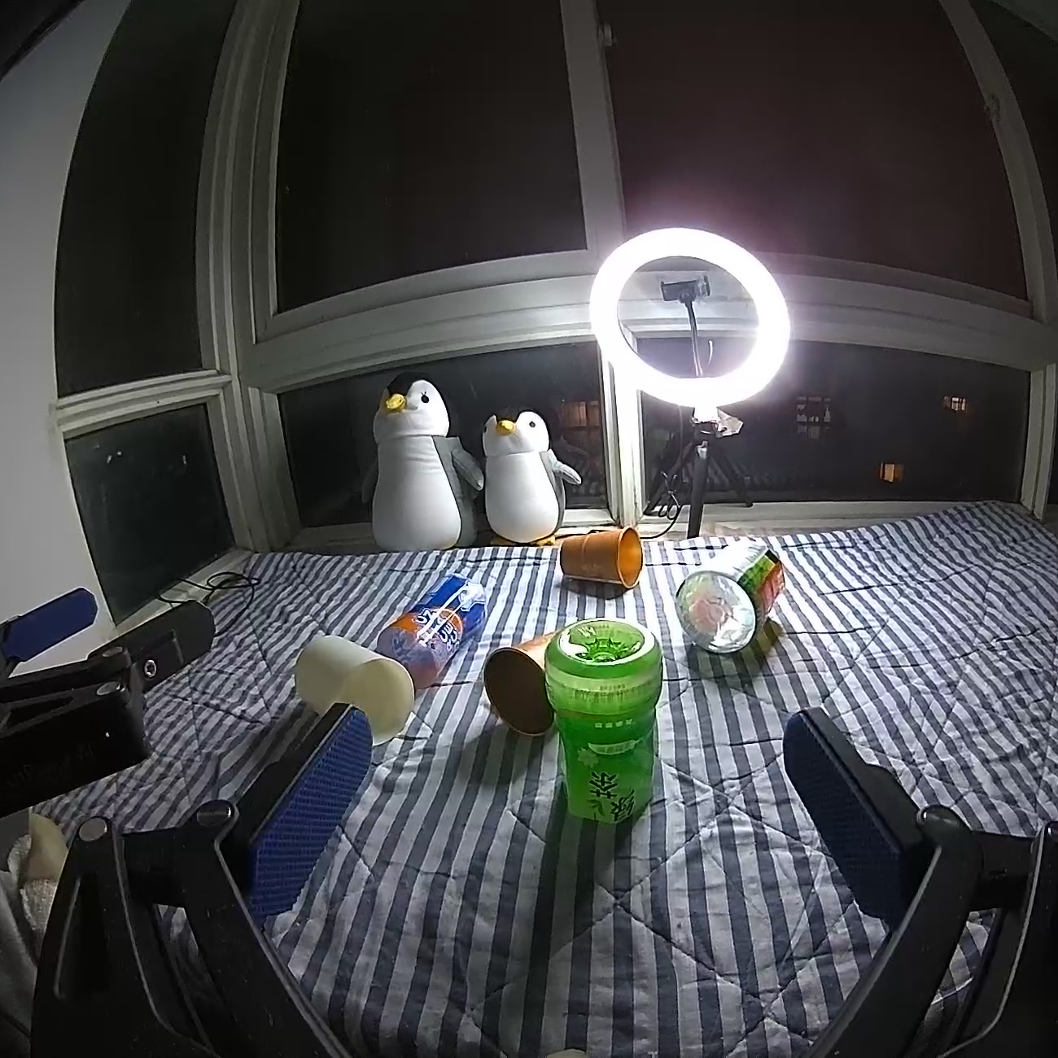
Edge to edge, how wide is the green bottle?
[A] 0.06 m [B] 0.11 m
[A]
